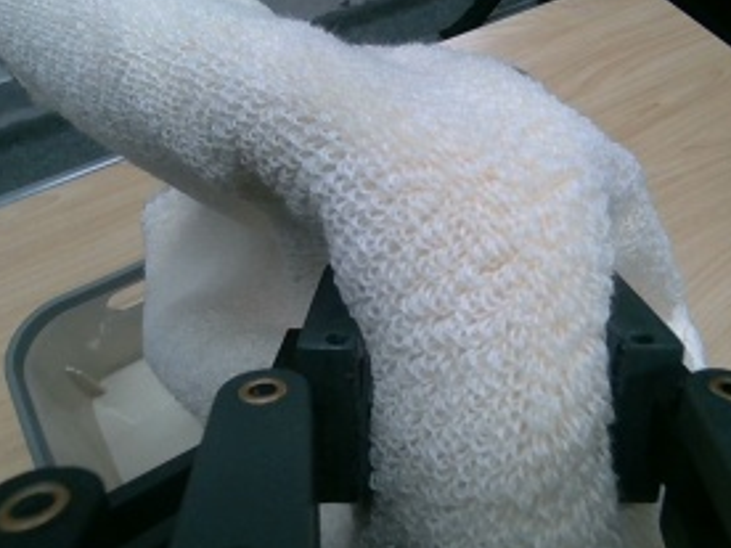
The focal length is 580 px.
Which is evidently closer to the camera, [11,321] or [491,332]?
[491,332]

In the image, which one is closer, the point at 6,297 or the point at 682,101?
the point at 6,297

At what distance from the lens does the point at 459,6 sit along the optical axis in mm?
1635

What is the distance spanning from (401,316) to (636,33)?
0.654 meters

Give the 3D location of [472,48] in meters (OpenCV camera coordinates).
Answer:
(0.112, -0.235, 0.589)

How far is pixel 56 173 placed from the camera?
1316 millimetres

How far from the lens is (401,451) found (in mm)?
76

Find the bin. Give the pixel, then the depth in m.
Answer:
[41, 350], 0.348 m

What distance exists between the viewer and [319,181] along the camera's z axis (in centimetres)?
8.7

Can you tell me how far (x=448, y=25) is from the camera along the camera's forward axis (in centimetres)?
159.6

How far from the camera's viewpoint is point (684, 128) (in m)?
0.528

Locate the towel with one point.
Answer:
(464,276)

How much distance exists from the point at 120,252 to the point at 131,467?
0.173 m

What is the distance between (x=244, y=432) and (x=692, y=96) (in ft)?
2.050

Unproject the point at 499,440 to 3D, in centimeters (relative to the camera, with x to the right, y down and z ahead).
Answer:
(1.7, 2.1, 7.3)

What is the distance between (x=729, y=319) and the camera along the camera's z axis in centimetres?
42.5

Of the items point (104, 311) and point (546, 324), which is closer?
point (546, 324)

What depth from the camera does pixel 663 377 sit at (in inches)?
2.89
